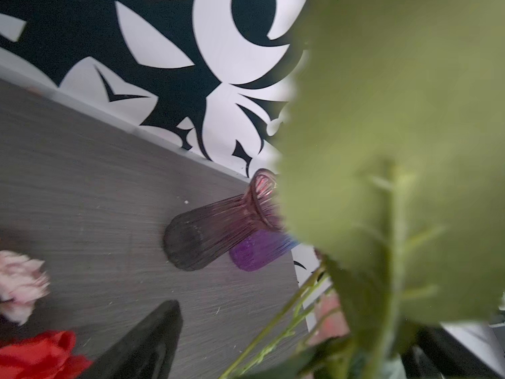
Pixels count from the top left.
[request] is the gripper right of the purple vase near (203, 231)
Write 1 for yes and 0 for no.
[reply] 1
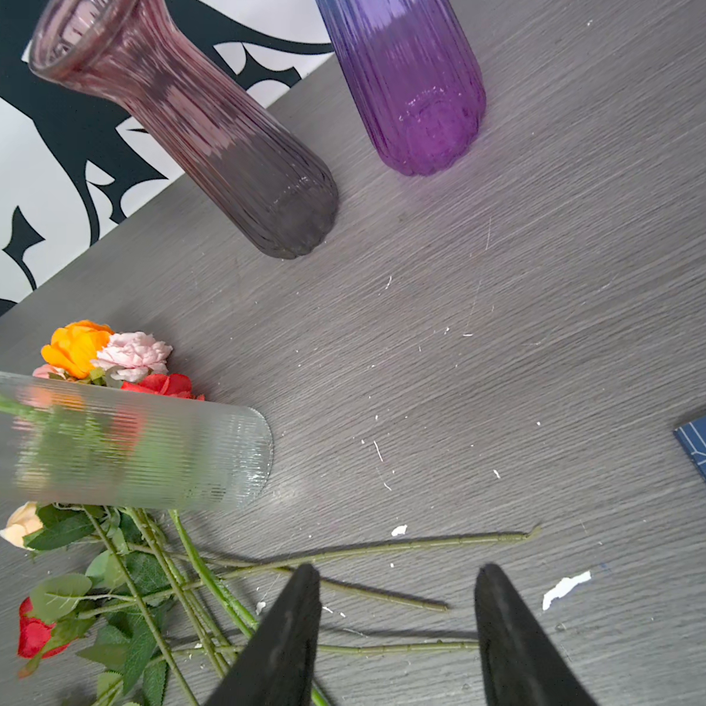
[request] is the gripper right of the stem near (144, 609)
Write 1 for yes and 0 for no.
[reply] 1
